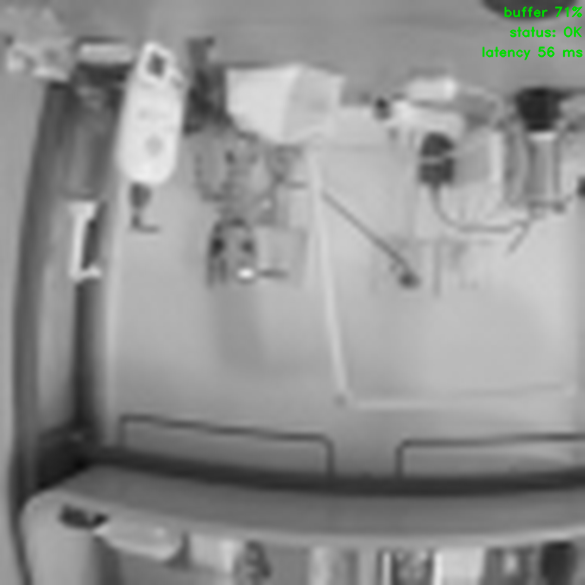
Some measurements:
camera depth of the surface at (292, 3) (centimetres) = 44.5
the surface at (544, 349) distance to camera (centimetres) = 75.8
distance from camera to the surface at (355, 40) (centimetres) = 50.7
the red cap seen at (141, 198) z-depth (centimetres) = 60.9
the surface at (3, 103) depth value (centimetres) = 54.8
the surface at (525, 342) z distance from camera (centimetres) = 76.2
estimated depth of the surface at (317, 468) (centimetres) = 77.5
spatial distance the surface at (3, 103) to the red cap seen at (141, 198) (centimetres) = 20.6
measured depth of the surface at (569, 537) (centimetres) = 53.7
